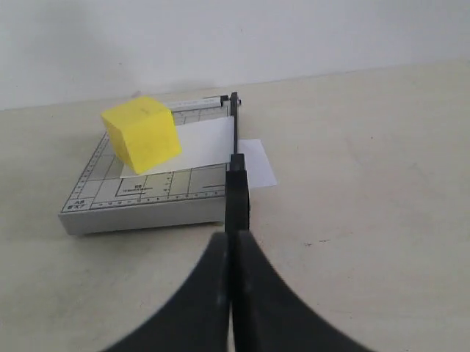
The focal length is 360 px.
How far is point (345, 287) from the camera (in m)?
0.302
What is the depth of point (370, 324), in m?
0.275
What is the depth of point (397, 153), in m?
0.441
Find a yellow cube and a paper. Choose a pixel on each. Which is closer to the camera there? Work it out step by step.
Yellow cube: pixel (142, 132), depth: about 39.4 cm
Paper: pixel (206, 141), depth: about 45.4 cm
Compare the depths: 39.4 < 45.4
Closer to the camera: yellow cube
